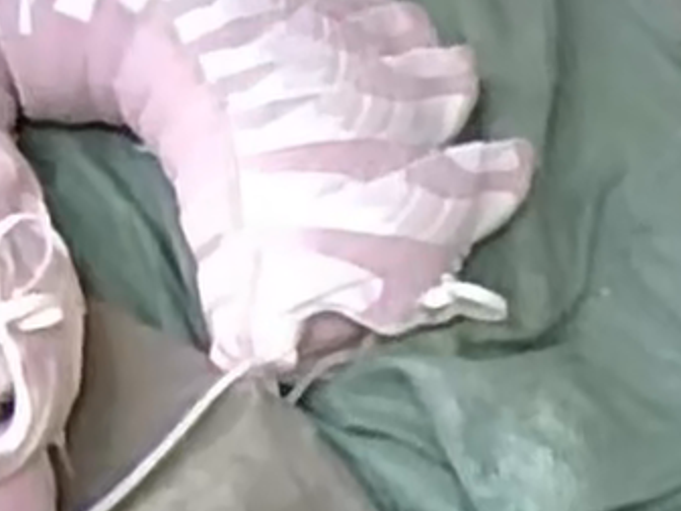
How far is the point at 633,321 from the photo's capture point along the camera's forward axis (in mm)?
929

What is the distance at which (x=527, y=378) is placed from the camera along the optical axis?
2.838 ft

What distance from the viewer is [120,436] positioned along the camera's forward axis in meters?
0.888

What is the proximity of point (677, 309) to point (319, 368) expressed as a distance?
0.210 meters

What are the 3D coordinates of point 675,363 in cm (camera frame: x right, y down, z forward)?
(19.3, 6.3, 91.2)

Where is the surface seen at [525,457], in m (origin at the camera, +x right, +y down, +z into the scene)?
(0.097, 0.106, 0.830)

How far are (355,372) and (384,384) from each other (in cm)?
1.9

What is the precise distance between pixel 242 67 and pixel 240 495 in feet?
0.873

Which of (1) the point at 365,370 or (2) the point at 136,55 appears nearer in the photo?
(1) the point at 365,370

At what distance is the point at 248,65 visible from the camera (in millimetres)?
935

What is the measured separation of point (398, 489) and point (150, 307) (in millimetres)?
187

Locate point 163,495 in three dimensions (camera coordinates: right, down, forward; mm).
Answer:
(-90, 122, 806)

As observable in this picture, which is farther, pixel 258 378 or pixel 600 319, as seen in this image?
pixel 600 319

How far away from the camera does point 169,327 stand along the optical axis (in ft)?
3.011

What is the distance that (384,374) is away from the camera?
2.816 ft

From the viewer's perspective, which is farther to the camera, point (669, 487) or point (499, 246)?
point (499, 246)

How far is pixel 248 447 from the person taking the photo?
81.5 cm

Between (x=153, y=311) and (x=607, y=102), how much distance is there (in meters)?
0.335

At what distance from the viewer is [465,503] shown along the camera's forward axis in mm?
835

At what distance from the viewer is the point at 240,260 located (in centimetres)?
86.3

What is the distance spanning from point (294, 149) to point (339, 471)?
0.189m
